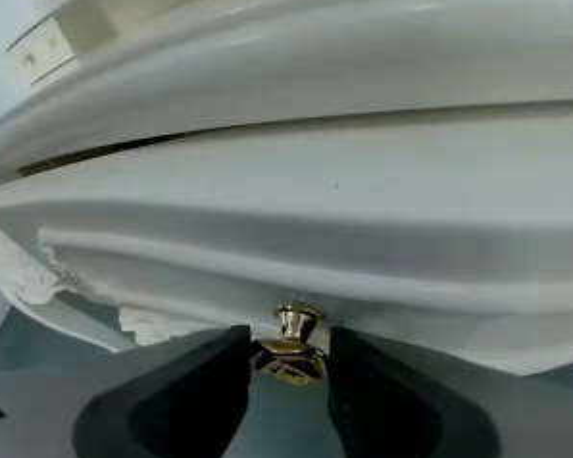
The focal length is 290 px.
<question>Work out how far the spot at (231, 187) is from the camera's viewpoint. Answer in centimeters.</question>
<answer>8.7 cm.</answer>
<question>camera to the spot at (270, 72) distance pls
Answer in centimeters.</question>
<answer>6.2 cm.</answer>
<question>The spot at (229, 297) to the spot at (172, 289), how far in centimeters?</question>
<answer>2.8 cm.</answer>
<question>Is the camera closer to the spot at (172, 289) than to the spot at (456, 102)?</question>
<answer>No.</answer>
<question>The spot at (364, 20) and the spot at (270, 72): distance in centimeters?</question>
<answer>2.5 cm.</answer>
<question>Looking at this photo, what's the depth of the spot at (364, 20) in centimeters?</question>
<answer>4.9 cm.</answer>
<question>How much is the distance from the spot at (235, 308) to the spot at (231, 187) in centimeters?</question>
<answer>5.3 cm.</answer>
